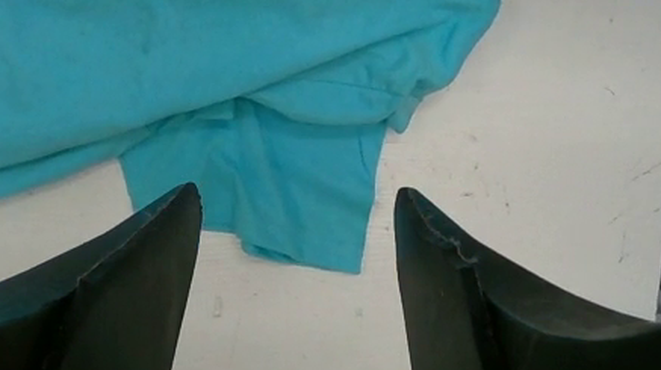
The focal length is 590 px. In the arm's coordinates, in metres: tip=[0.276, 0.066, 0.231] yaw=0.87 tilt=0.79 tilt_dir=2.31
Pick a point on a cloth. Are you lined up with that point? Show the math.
Cloth: at (232, 43)
Spot straight below the gripper: (267, 124)
Offset right in the picture ≈ -0.021 m
Offset up in the picture ≈ 0.048 m
Picture right, in the arm's axes = (cos(yaw), sin(yaw)) = (cos(0.87), sin(0.87)) = (0.645, 0.764)
Picture up, in the arm's axes = (-sin(yaw), cos(yaw)) = (-0.764, 0.645)
Move = offset right × picture right + offset up × picture up = -0.021 × (0.645, 0.764) + 0.048 × (-0.764, 0.645) = (-0.050, 0.015) m
Target = tip + move = (0.276, 0.066) + (-0.050, 0.015) = (0.226, 0.081) m
Length of the move = √((-0.050)² + 0.015²) = 0.052 m
Lined up (within 0.02 m)? 0.052 ≥ 0.02, so no
